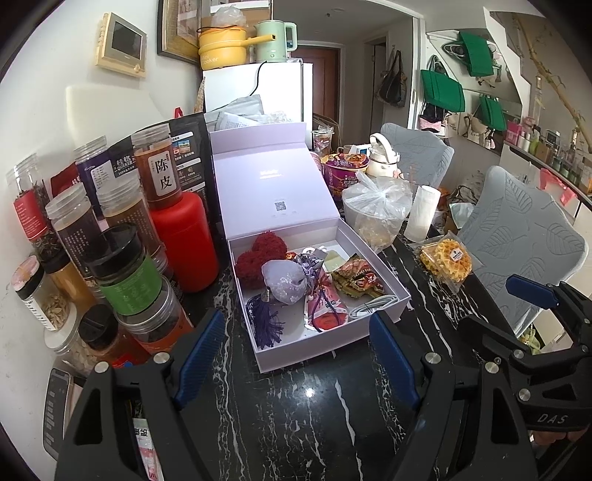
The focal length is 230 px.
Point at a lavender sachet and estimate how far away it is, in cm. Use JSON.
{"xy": [283, 281], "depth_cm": 27.8}
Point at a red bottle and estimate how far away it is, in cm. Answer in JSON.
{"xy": [185, 236], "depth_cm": 30.2}
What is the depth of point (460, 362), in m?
0.246
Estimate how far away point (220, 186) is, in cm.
42.8
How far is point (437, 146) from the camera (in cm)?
63.4
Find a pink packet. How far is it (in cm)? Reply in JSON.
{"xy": [325, 307], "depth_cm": 33.1}
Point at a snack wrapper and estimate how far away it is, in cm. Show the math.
Pixel: (355, 281)
Endpoints: (342, 292), (373, 271)
Size in pixels = √((373 − 342)² + (292 − 271)²) = 37 px
Physical size ≈ 5.7 cm
Depth = focal length × physical size / size in pixels = 230 × 5.7 / 37 = 35.4 cm
